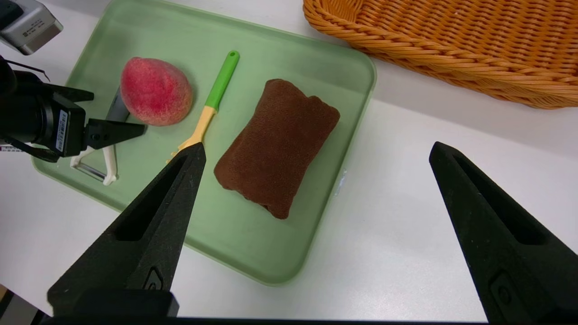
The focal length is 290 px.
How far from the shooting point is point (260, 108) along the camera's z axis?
0.278 meters

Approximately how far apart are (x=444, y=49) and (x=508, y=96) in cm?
11.2

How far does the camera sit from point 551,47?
295 millimetres

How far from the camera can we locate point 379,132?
0.316 metres

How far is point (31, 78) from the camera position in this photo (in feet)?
0.940

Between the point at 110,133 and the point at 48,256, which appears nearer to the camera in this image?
the point at 110,133

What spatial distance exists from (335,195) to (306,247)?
0.062m

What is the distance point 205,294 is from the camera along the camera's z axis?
31.0 centimetres

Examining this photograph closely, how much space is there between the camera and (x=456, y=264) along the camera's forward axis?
0.906 ft

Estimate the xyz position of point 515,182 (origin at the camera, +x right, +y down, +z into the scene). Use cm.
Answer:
(21.8, 1.8, 28.3)

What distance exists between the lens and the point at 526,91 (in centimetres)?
25.3

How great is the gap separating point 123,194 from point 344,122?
0.904ft

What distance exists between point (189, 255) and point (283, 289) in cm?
11.0

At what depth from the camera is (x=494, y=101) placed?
303 millimetres

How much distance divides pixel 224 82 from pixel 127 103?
0.108 metres

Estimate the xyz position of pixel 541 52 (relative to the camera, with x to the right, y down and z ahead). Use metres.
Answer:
(0.254, -0.114, 0.295)

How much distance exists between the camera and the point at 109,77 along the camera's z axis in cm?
39.2

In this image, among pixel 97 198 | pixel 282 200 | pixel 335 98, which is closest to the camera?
pixel 282 200

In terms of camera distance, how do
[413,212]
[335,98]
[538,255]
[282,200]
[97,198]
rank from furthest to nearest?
1. [97,198]
2. [335,98]
3. [413,212]
4. [282,200]
5. [538,255]

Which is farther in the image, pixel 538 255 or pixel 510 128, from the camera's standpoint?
pixel 510 128

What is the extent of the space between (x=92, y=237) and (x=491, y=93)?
472 mm

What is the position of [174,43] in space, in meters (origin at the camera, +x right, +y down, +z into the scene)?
(-0.155, -0.160, 0.386)

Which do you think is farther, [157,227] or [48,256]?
[48,256]
